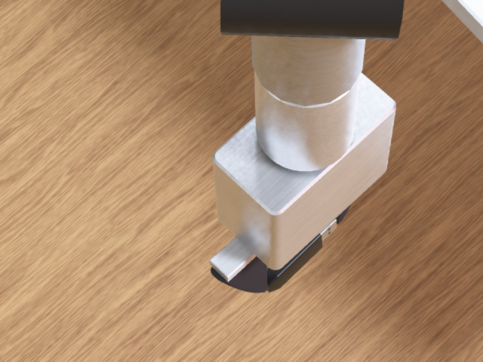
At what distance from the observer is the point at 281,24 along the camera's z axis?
20.55 inches

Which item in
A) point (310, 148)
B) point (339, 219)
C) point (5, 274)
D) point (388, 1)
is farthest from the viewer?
point (5, 274)

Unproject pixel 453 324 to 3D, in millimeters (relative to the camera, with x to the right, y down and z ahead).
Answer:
(231, 157, 1669)

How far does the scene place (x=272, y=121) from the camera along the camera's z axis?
61.2 cm

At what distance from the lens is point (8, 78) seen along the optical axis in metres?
1.72

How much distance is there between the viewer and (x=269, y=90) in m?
0.59

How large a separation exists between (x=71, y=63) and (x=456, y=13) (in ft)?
2.45

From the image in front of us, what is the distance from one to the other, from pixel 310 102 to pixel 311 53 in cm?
3.8

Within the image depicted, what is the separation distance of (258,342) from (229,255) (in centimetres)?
97.8

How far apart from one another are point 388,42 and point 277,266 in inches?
42.04

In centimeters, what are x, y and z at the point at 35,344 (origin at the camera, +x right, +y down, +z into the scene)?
(-22.4, 17.8, 166.5)

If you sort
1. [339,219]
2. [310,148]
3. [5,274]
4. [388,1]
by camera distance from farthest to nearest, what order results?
[5,274]
[339,219]
[310,148]
[388,1]

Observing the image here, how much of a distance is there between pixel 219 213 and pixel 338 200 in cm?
5.4

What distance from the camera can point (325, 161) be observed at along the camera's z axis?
2.091ft

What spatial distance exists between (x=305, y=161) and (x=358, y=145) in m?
0.03

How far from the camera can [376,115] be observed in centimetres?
65.6

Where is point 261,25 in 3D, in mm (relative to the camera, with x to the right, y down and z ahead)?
(7, -53, 523)

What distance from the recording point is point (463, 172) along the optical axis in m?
1.70

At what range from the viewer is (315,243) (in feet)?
2.53

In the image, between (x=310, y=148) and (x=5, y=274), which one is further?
(x=5, y=274)

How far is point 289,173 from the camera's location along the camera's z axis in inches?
25.39

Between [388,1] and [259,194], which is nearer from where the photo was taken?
[388,1]

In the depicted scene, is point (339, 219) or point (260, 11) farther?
point (339, 219)
